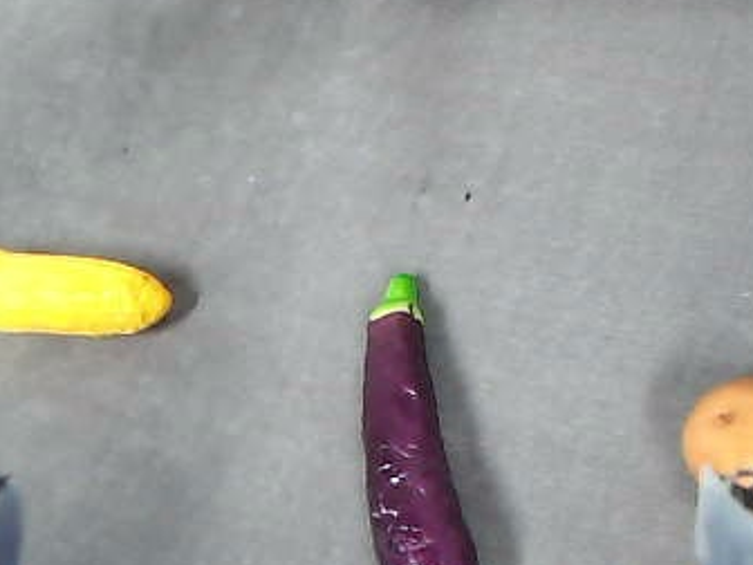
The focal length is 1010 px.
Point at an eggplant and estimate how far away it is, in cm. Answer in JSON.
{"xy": [426, 554], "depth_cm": 39.4}
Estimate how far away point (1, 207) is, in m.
0.60
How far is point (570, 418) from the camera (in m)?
0.44
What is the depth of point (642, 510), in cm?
41.4
